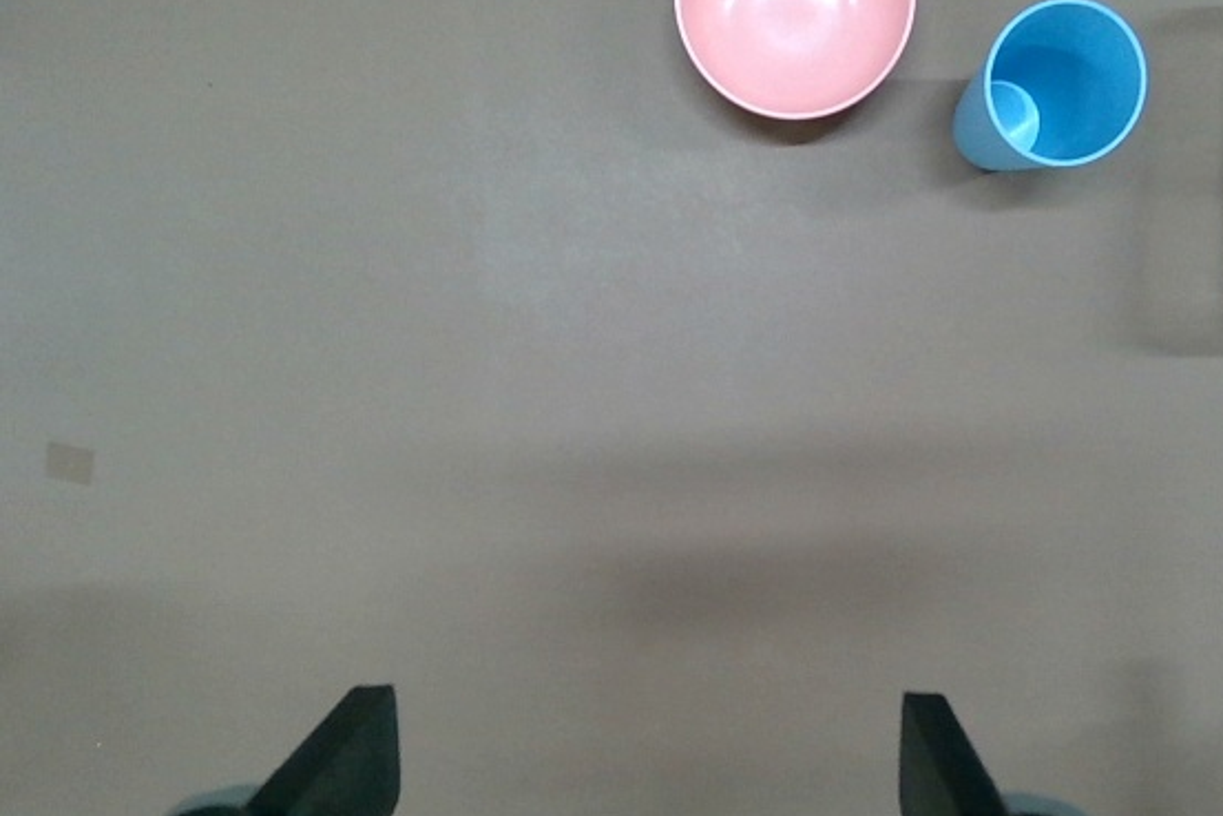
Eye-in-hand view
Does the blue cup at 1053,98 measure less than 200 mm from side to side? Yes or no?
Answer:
Yes.
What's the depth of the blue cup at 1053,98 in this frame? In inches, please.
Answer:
Around 20.2 in.
